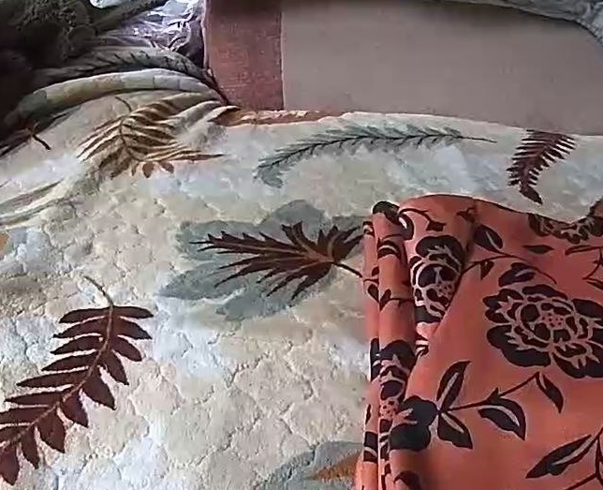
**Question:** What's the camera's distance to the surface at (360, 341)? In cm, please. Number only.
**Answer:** 33.3

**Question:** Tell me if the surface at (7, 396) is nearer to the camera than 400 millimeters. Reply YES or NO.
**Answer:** YES.

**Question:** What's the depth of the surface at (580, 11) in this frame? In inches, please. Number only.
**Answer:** 22.0

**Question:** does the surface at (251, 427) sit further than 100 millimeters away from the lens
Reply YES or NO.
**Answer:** YES.

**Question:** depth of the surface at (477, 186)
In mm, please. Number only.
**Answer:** 487

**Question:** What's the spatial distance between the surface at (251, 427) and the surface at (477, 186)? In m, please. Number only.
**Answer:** 0.307

